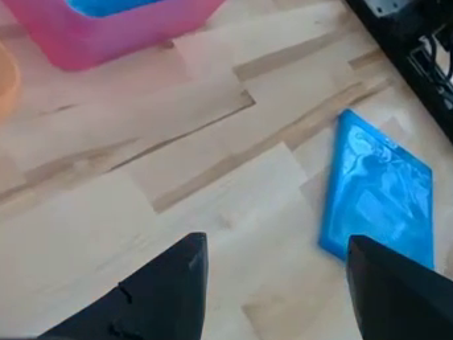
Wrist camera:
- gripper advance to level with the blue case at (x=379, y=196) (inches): 12.5
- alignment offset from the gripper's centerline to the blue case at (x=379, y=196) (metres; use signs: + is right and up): 0.133, -0.114
